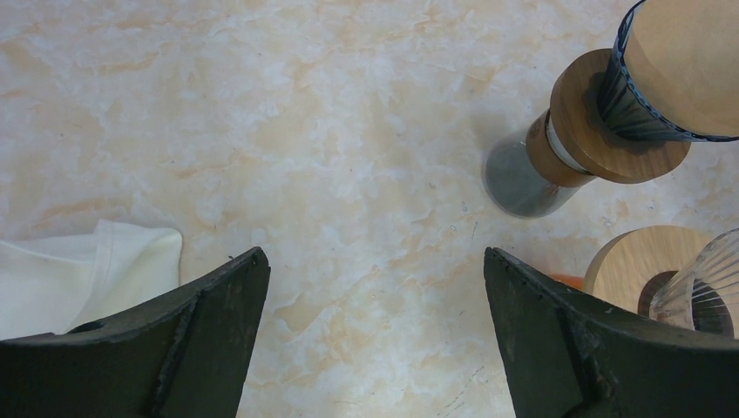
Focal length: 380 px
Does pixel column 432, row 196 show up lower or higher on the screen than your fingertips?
Pixel column 432, row 196 is higher in the picture.
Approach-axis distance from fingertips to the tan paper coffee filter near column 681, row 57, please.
Approx. 84 mm.
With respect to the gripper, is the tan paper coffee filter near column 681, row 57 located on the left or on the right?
Right, as far as I can tell.
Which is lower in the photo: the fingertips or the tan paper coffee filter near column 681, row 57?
The fingertips are lower in the photo.
